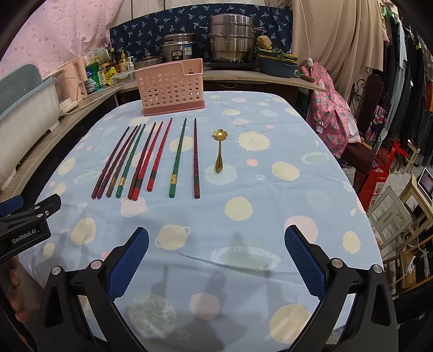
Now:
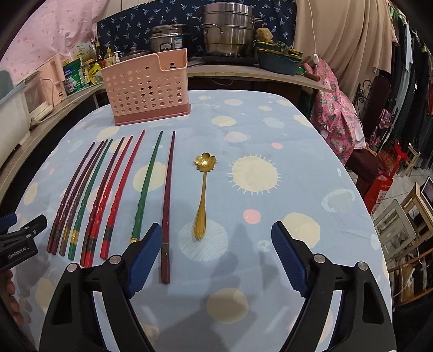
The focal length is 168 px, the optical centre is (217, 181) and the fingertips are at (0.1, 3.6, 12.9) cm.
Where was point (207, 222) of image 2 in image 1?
[223, 164]
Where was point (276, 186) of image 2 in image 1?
[267, 148]
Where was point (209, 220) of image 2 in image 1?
[225, 164]
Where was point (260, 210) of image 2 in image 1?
[257, 159]
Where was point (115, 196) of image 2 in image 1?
[156, 155]
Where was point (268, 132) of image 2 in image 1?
[264, 118]
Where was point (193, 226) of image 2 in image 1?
[214, 166]
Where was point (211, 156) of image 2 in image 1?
[224, 131]
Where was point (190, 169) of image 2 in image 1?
[210, 139]
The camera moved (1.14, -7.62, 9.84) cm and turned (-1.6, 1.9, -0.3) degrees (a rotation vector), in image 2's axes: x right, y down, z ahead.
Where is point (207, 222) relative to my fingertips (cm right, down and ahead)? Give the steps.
Same point in image 1: (223, 164)
Lens distortion: small
Without the rotation = (223, 164) rotated by (1.6, -1.9, 0.3) degrees = (218, 159)
Disparity in y = 159 − 222 = -63 px
Pixels from centre = 159 − 181 = -22 px
Depth = (focal length × move down − pixels from centre × move ahead) ÷ disparity = (168 × (-7.62) − (-22) × 9.84) ÷ (-63) = (-1280.16 − (-216.48)) ÷ (-63) = -1063.68 ÷ (-63) = 16.9 cm
Right of the camera = (x − centre x) × depth ÷ focal length = (207 − 217) × 16.9 ÷ 168 = -1.0 cm
Down from the camera = (y − centre y) × depth ÷ focal length = (222 − 181) × 16.9 ÷ 168 = 4.1 cm
From the fingertips = (right, down, depth) − fingertips = (-1.0, 4.1, 16.9) − (0.1, 3.6, 12.9) = (-1.1, 0.5, 4.0) cm
If I closed now, would that point be between the fingertips? no
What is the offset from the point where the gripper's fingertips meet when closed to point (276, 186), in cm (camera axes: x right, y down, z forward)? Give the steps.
Same point in image 1: (267, 148)
Lens distortion: too large to triangulate
Depth by eye ≈ 20.1 cm
Right of the camera ≈ 7.3 cm
Down from the camera ≈ 0.6 cm
From the fingertips = (right, down, depth) − fingertips = (7.3, 0.6, 20.1) − (0.1, 3.6, 12.9) = (7.2, -3.0, 7.2) cm
If I closed now, would that point be between the fingertips? no
